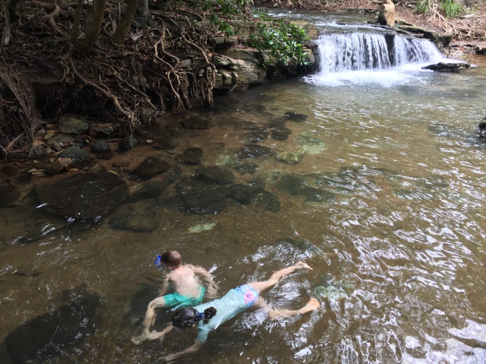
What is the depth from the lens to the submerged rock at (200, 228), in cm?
344.5
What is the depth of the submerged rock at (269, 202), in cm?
390.6
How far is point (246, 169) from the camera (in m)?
4.633
